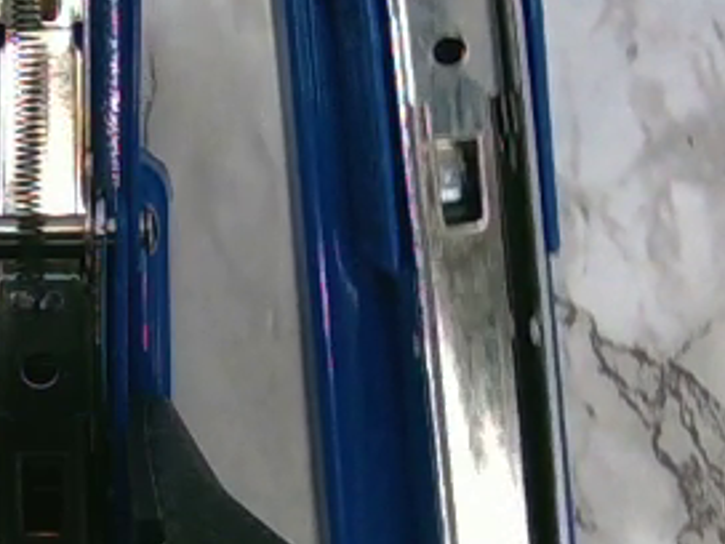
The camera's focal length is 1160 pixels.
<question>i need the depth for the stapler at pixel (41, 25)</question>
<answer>I'd estimate 12.4 cm.</answer>
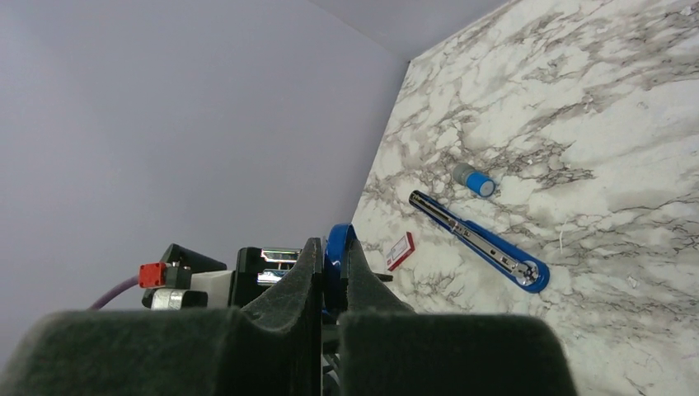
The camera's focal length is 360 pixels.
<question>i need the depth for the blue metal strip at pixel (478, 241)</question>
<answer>I'd estimate 45.5 cm.</answer>
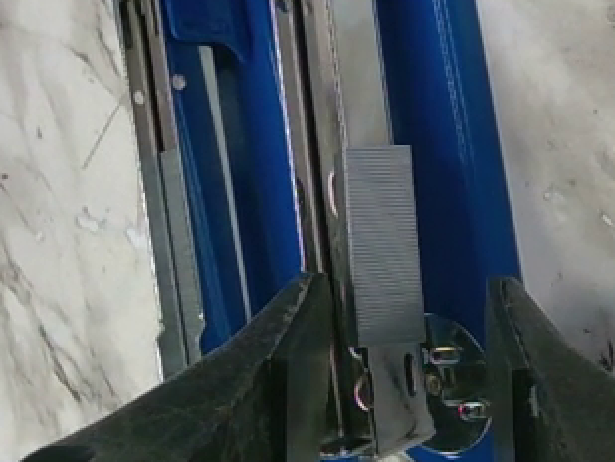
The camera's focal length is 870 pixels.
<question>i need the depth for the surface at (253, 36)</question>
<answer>I'd estimate 20.0 cm.</answer>
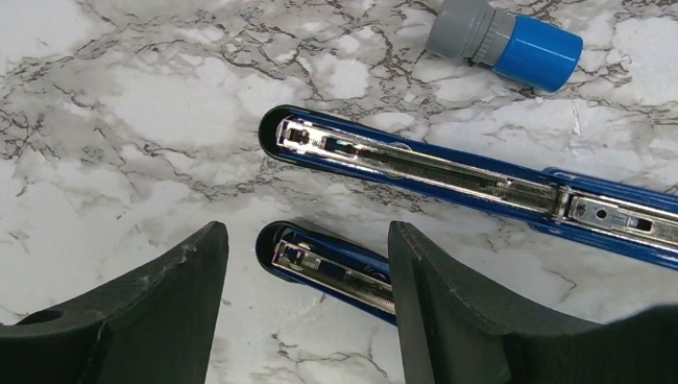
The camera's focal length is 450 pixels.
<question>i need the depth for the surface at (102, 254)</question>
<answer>I'd estimate 26.4 cm.</answer>
